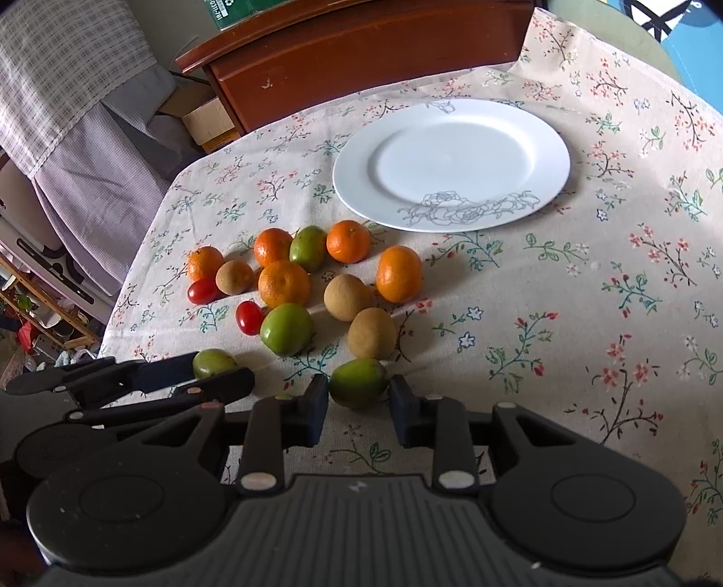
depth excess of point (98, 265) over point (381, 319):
41.7 centimetres
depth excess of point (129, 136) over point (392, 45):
11.9 centimetres
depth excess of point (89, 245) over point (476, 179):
27.3 centimetres
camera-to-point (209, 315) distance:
24.7 centimetres
